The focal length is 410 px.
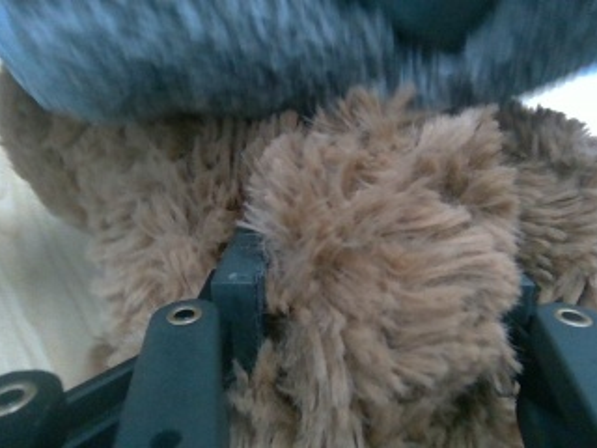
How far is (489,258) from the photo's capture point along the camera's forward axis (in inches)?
2.68

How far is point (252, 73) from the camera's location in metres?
0.106

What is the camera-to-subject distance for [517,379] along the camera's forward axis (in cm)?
6.6

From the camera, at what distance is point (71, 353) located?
17.0 cm

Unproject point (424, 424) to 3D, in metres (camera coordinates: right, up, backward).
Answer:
(0.020, -0.032, -0.064)

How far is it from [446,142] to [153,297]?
69 millimetres

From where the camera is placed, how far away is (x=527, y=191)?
8.2 centimetres

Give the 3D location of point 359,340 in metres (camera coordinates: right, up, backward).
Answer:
(0.010, -0.019, -0.066)

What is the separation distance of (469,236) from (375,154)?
2.4 centimetres

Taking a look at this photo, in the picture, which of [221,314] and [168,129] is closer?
[221,314]

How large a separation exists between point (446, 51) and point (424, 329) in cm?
7.1

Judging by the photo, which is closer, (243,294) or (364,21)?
(243,294)

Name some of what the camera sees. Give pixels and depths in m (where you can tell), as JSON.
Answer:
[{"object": "brown plush", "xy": [390, 215], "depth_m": 0.074}, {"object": "grey cloth", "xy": [204, 56]}]

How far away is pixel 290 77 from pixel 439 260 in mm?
63

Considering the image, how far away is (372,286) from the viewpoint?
0.228ft

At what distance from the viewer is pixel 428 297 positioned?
67 mm

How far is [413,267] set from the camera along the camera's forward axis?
70mm

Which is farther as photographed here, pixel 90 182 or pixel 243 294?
pixel 90 182
